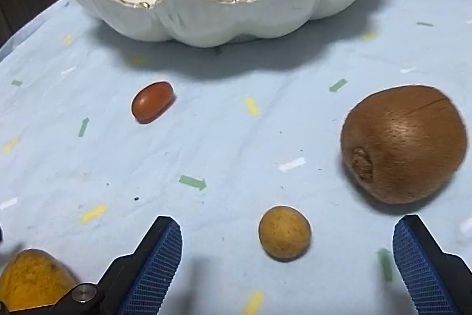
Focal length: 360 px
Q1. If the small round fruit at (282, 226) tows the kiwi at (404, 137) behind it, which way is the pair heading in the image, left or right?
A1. Left

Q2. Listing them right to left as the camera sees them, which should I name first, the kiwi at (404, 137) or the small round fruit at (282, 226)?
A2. The kiwi

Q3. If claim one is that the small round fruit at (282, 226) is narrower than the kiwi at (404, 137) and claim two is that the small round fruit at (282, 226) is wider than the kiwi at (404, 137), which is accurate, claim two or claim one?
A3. Claim one

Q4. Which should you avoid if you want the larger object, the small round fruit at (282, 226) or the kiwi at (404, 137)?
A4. The small round fruit

